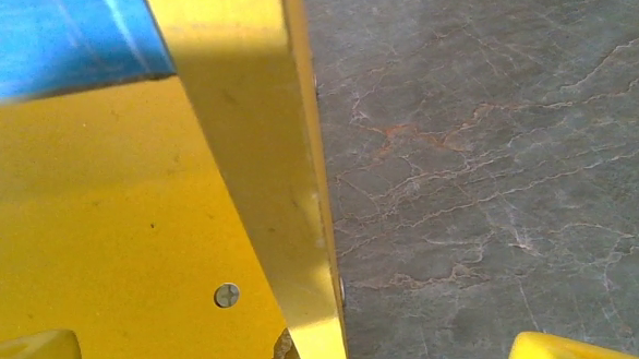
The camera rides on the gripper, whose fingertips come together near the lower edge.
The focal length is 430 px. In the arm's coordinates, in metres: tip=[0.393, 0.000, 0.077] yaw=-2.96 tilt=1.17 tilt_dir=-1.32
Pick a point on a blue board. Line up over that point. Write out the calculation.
Blue board: at (73, 31)
Where the gripper would land: (296, 352)
Gap right in the picture ≈ -0.008 m
Gap up in the picture ≈ 0.002 m
Picture right, in the arm's axes = (cos(yaw), sin(yaw)) = (cos(-2.96), sin(-2.96)) = (-0.984, -0.181)
Picture up, in the arm's axes = (-sin(yaw), cos(yaw)) = (0.181, -0.984)
Move = gap right * picture right + gap up * picture up = -0.008 * (-0.984, -0.181) + 0.002 * (0.181, -0.984) = (0.008, -0.001) m
Target = tip + move = (0.393, 0.000) + (0.008, -0.001) = (0.401, -0.001) m
Length of the move = sqrt(0.008^2 + (-0.001)^2) = 0.008 m
Lined up already (within 0.02 m)? 0.008 < 0.02, so yes
